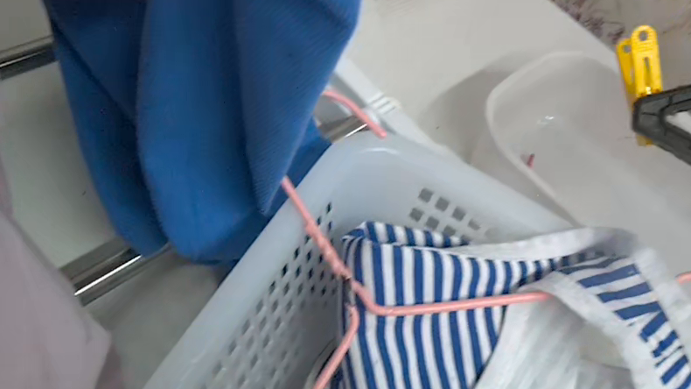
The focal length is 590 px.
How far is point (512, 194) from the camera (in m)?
0.318
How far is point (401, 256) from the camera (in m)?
0.286
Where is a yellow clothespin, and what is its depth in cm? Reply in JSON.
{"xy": [638, 46], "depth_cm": 29.0}
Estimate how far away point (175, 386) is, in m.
0.222
